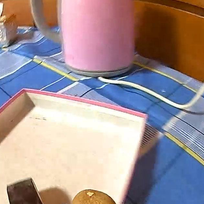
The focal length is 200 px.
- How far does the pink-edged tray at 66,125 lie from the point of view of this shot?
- 26.3 cm
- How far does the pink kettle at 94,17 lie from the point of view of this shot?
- 32.2 cm
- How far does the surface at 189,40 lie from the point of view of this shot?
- 40.3 cm
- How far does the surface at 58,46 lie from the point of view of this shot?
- 54.1 cm
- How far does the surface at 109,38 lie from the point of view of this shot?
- 34.3 cm
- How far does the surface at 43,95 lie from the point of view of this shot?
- 28.3 cm
